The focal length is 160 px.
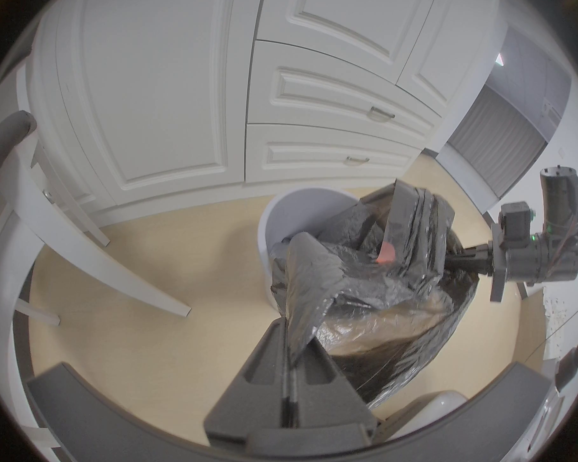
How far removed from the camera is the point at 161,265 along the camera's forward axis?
1.227 ft

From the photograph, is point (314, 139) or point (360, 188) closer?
point (314, 139)

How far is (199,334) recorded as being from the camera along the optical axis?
309mm

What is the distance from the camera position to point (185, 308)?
0.31 metres

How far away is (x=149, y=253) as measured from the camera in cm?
38.2

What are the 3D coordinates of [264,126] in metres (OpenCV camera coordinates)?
(-0.058, -0.252, 0.357)

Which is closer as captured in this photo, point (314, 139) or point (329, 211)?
point (329, 211)

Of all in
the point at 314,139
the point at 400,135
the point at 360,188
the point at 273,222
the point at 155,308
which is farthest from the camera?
the point at 360,188

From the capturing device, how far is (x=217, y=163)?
395 mm

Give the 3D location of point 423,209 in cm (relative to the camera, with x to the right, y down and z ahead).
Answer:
(18.4, -3.1, 18.6)

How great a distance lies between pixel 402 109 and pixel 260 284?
70.3 cm

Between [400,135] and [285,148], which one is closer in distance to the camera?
[285,148]

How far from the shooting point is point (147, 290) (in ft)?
0.59

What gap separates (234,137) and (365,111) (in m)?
0.37

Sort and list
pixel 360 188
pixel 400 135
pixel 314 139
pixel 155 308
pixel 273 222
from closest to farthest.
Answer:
pixel 273 222
pixel 155 308
pixel 314 139
pixel 400 135
pixel 360 188

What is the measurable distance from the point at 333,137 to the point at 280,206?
330mm

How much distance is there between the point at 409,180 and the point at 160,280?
1340mm

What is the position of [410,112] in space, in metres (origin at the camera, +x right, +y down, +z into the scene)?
(0.423, -0.416, 0.415)

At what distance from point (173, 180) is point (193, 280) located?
269mm

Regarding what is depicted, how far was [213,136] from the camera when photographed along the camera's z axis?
1.091 ft

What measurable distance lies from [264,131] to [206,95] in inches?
6.21

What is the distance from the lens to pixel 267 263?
188 mm

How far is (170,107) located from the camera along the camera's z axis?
0.780 feet
